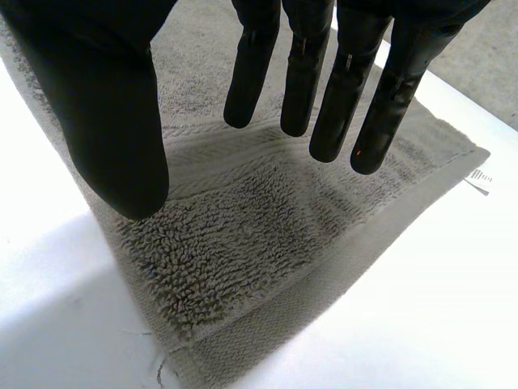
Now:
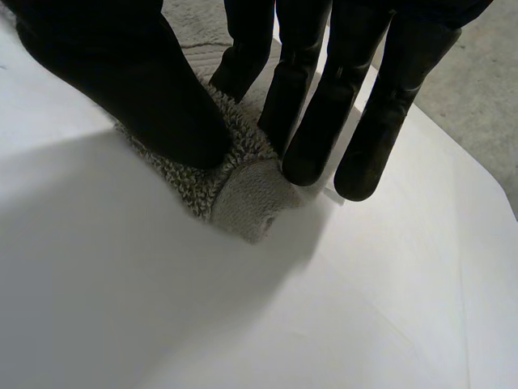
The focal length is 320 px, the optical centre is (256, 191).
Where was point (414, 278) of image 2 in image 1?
out of view
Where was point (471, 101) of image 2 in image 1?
out of view
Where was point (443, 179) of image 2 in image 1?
out of view
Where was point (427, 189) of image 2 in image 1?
out of view
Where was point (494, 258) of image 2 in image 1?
out of view
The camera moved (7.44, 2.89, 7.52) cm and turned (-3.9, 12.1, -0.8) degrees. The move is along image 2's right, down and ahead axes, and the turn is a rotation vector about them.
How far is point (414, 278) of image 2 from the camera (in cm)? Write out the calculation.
Same point in image 1: out of view, so can't triangulate
Depth by eye ≈ 18.1 cm
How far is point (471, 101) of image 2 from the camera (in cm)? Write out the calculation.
Same point in image 1: out of view, so can't triangulate
Depth by eye ≈ 54.6 cm
